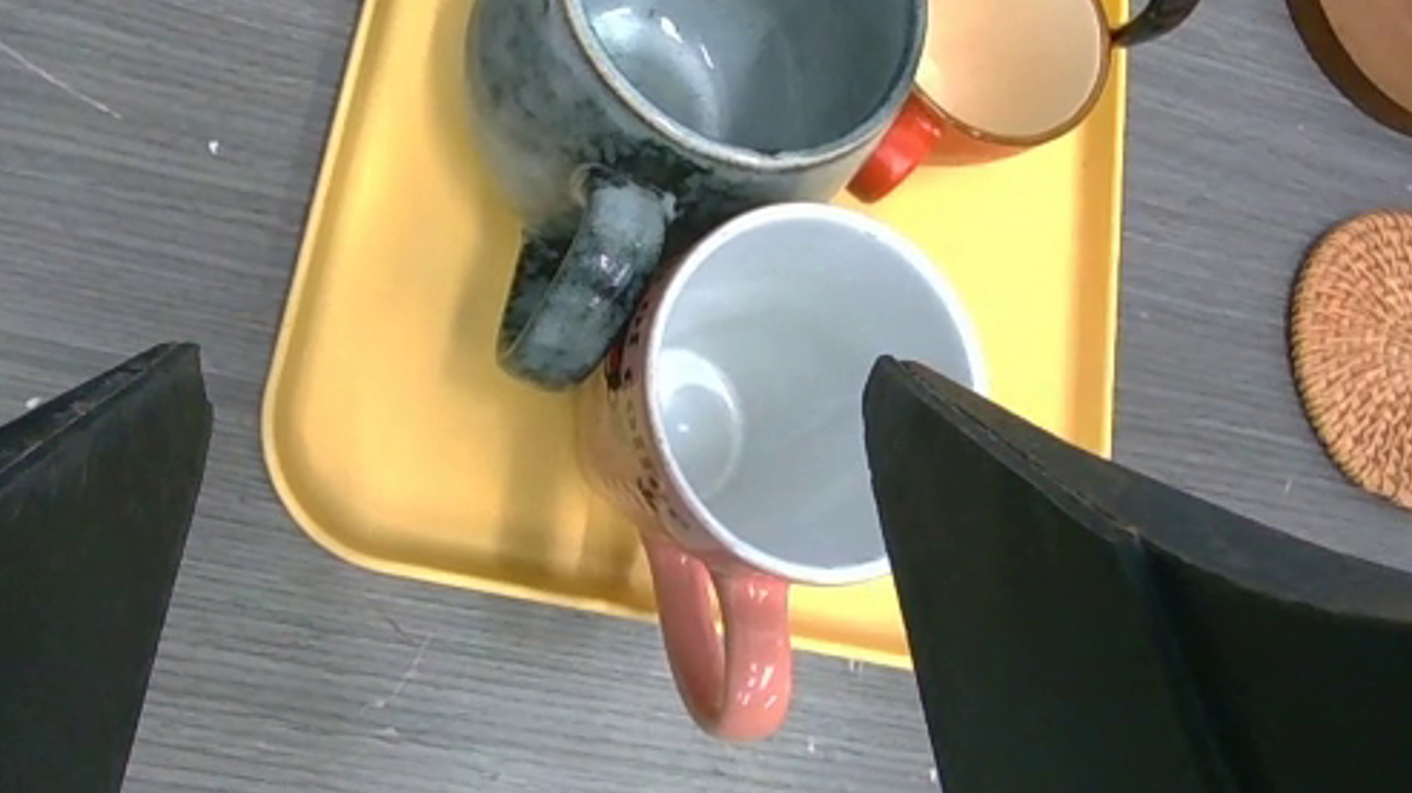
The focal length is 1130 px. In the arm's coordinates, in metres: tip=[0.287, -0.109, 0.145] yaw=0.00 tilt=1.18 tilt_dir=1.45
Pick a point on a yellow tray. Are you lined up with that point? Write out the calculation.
Yellow tray: at (425, 465)
Spot straight below the gripper: (391, 461)
Offset right in the image ≈ 0.008 m
Offset up in the image ≈ 0.000 m
Image right, in the arm's axes = (cos(yaw), sin(yaw)) = (cos(0.00), sin(0.00)) = (1.000, 0.000)
Image up, in the arm's axes = (-sin(yaw), cos(yaw)) = (0.000, 1.000)
Move = offset right · image right + offset up · image up = 0.008 · (1.000, 0.000) + 0.000 · (0.000, 1.000) = (0.008, 0.000) m
Goal = tip + move = (0.287, -0.109) + (0.008, 0.000) = (0.295, -0.109) m
Distance to move = √(0.008² + 0.000²) = 0.008 m
Lined up (within 0.02 m)? 0.008 < 0.02, so yes
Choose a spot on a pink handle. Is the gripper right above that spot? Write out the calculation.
Pink handle: at (731, 674)
Spot straight below the gripper: (391, 461)
Offset right in the image ≈ 0.054 m
Offset up in the image ≈ -0.043 m
Image right, in the arm's axes = (cos(yaw), sin(yaw)) = (cos(0.00), sin(0.00)) = (1.000, 0.000)
Image up, in the arm's axes = (-sin(yaw), cos(yaw)) = (0.000, 1.000)
Move = offset right · image right + offset up · image up = 0.054 · (1.000, 0.000) + (-0.043) · (0.000, 1.000) = (0.054, -0.043) m
Goal = tip + move = (0.287, -0.109) + (0.054, -0.043) = (0.341, -0.152) m
Distance to move = √(0.054² + (-0.043)²) = 0.069 m
Lined up (within 0.02 m)? 0.069 ≥ 0.02, so no
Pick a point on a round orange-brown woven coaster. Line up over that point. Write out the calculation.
Round orange-brown woven coaster: at (1381, 287)
Spot straight below the gripper: (391, 461)
Offset right in the image ≈ 0.308 m
Offset up in the image ≈ 0.062 m
Image right, in the arm's axes = (cos(yaw), sin(yaw)) = (cos(0.00), sin(0.00)) = (1.000, 0.000)
Image up, in the arm's axes = (-sin(yaw), cos(yaw)) = (0.000, 1.000)
Move = offset right · image right + offset up · image up = 0.308 · (1.000, 0.000) + 0.062 · (0.000, 1.000) = (0.308, 0.062) m
Goal = tip + move = (0.287, -0.109) + (0.308, 0.062) = (0.595, -0.047) m
Distance to move = √(0.308² + 0.062²) = 0.314 m
Lined up to begin with (within 0.02 m)? 0.314 ≥ 0.02, so no
